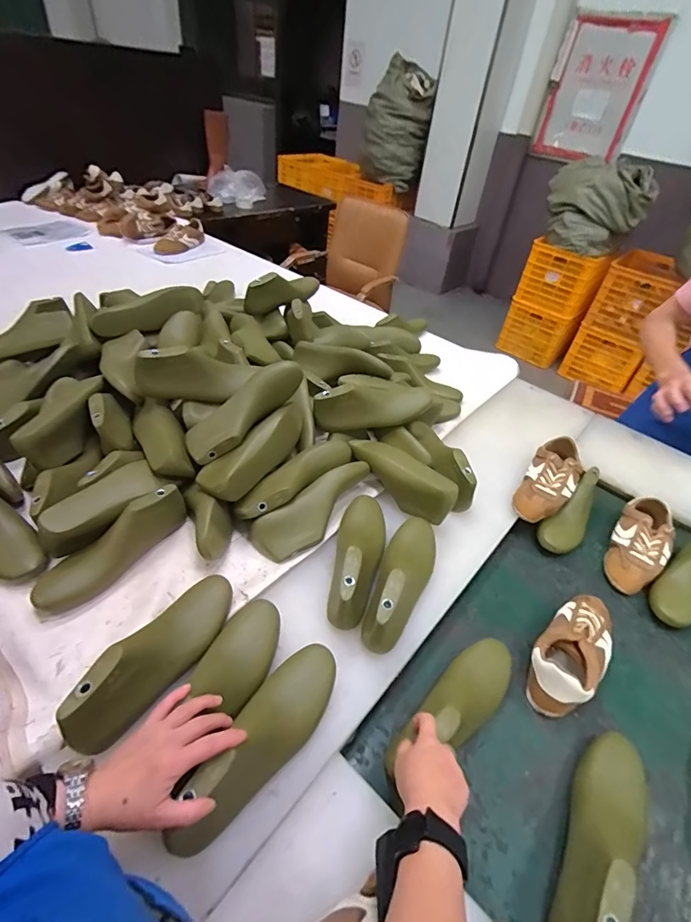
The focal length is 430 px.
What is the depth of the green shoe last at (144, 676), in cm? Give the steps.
Edge pixels: (64, 742), (228, 581)
True size ≈ 30.3 cm
Size in pixels = sqrt((228 - 64)^2 + (742 - 581)^2) = 230 px
Depth = focal length * true size / size in pixels = 430 * 30.3 / 230 = 56.6 cm
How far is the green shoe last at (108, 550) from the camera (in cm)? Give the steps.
Edge pixels: (39, 612), (181, 494)
True size ≈ 29.2 cm
Size in pixels = sqrt((181 - 39)^2 + (612 - 494)^2) = 185 px
Depth = focal length * true size / size in pixels = 430 * 29.2 / 185 = 67.9 cm
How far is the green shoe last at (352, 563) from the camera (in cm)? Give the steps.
Edge pixels: (369, 496), (343, 630)
True size ≈ 22.6 cm
Size in pixels = sqrt((369 - 343)^2 + (630 - 496)^2) = 136 px
Depth = focal length * true size / size in pixels = 430 * 22.6 / 136 = 71.5 cm
